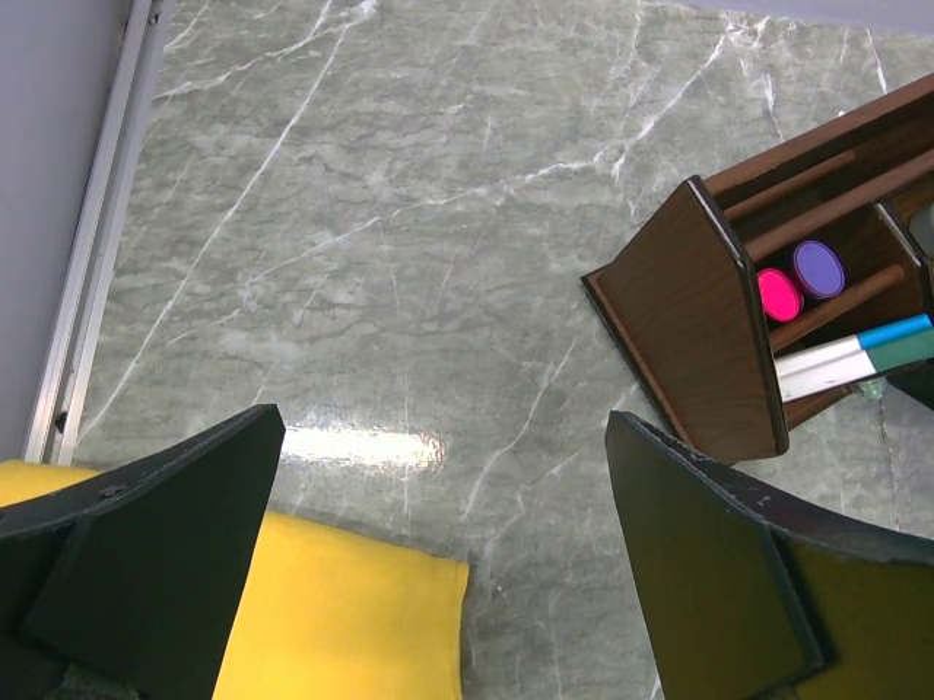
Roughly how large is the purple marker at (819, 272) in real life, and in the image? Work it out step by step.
True size ≈ 2.6 cm
Endpoints: (807, 241), (830, 298)
Apparent size = √((830 - 807)² + (298 - 241)²) = 61 px
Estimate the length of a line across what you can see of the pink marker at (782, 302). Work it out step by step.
True size ≈ 2.5 cm
Endpoints: (775, 269), (787, 321)
Apparent size = √((787 - 775)² + (321 - 269)²) = 53 px
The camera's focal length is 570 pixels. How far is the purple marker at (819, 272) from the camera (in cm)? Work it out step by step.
Depth = focal length × true size / apparent size = 570 × 2.6 / 61 = 24.3 cm
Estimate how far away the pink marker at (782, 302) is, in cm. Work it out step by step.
Depth = focal length × true size / apparent size = 570 × 2.5 / 53 = 26.9 cm
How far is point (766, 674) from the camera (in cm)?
7.3
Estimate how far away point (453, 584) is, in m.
0.295
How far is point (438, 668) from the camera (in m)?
0.283
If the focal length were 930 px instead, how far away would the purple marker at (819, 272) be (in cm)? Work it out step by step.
Depth = focal length × true size / apparent size = 930 × 2.6 / 61 = 39.6 cm
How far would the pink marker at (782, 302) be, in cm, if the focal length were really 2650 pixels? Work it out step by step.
Depth = focal length × true size / apparent size = 2650 × 2.5 / 53 = 125.0 cm
